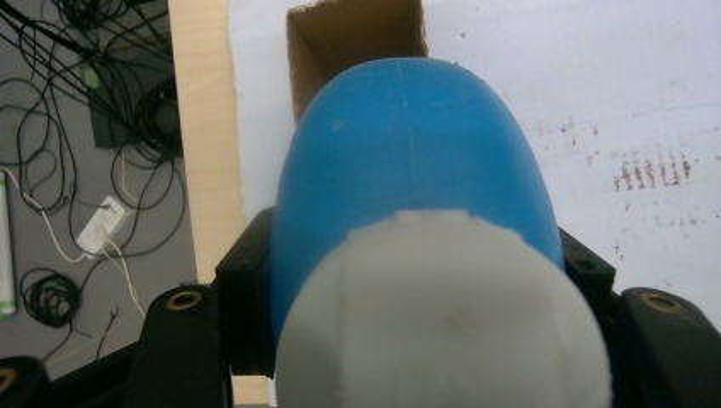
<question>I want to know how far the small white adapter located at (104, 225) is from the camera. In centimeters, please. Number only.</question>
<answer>123.4</answer>
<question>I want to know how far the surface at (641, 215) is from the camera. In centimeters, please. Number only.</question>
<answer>38.2</answer>
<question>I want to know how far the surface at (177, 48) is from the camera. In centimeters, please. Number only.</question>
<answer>48.4</answer>
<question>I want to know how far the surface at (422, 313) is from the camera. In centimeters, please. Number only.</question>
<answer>6.0</answer>
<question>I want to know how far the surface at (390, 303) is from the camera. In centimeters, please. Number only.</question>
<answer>6.1</answer>
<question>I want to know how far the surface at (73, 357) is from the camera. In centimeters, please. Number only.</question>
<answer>128.5</answer>
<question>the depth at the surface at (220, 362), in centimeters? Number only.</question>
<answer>6.5</answer>
